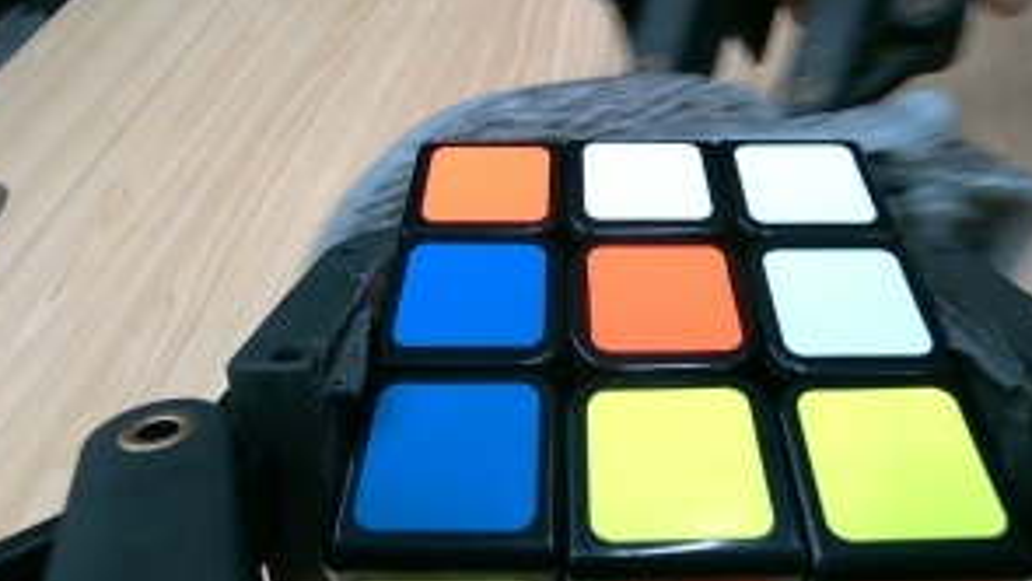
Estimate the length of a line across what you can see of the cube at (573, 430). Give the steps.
True size: about 6.3 cm
Edges: (334, 430), (984, 430)
Size in pixels = 984 - 334 = 650 px
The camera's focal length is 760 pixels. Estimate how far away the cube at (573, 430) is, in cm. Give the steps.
Distance = focal length * true size / size in pixels = 760 * 6.3 / 650 = 7.4 cm
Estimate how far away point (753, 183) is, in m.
0.09
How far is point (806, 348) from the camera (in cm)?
7.8
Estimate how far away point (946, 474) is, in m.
0.07
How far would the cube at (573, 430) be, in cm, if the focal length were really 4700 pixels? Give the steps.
Distance = focal length * true size / size in pixels = 4700 * 6.3 / 650 = 45.6 cm
